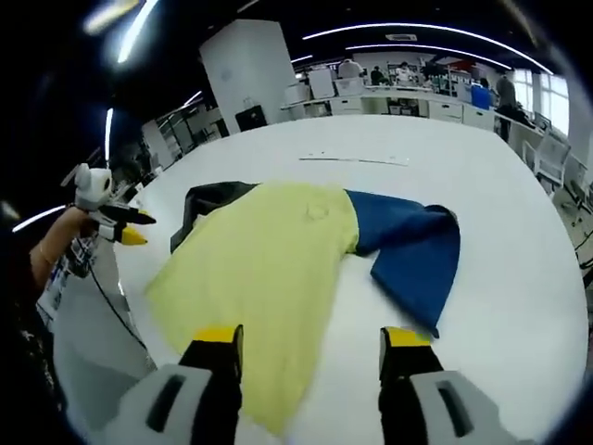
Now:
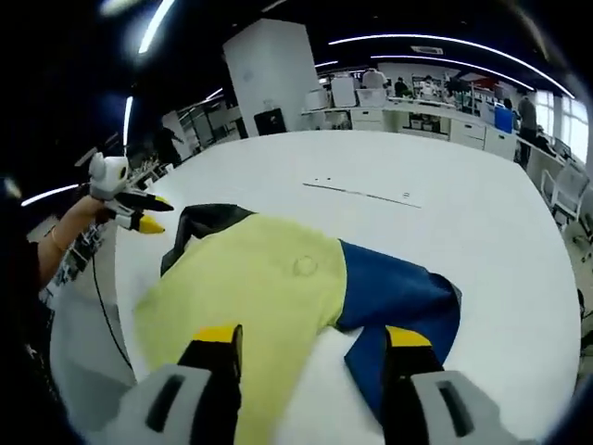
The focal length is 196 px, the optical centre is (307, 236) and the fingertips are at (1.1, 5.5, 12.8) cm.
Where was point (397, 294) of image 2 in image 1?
[402, 221]
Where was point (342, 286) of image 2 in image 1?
[354, 222]
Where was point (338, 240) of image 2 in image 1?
[343, 190]
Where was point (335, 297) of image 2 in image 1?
[350, 230]
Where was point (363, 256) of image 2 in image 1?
[367, 198]
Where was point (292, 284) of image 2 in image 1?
[306, 228]
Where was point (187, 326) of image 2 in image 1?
[205, 289]
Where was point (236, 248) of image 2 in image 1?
[247, 213]
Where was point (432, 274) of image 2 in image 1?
[429, 206]
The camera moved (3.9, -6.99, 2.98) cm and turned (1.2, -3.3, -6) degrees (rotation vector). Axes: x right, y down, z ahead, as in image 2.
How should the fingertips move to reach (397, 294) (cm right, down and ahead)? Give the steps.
Match in image 1: (402, 221)
Lens distortion: too large to triangulate
Estimated depth ≈ 20.4 cm
Right of the camera ≈ 10.5 cm
Down from the camera ≈ 6.7 cm
From the fingertips = (right, down, depth) − fingertips = (10.5, 6.7, 20.4) − (1.1, 5.5, 12.8) = (9.4, 1.2, 7.6) cm
Would the fingertips close on that exact spot? no
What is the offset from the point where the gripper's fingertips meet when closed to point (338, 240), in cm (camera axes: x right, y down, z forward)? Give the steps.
Match in image 1: (343, 190)
Lens distortion: small
With the camera's turn undone = (343, 190) rotated by (-1.2, 3.3, 6) degrees = (359, 198)
Shift in y = 198 − 240 = -42 px
Pixels from centre = 198 − 236 = -38 px
Depth = (focal length × move down − pixels from centre × move ahead) / shift = (196 × (-6.99) − (-38) × 2.98) / (-42) = (-1370.04 − (-113.24)) / (-42) = -1256.8 / (-42) = 29.9 cm
Right of the camera ≈ 4.9 cm
Down from the camera ≈ 0.6 cm
From the fingertips = (right, down, depth) − fingertips = (4.9, 0.6, 29.9) − (1.1, 5.5, 12.8) = (3.8, -4.9, 17.1) cm
Would the fingertips close on that exact spot? no
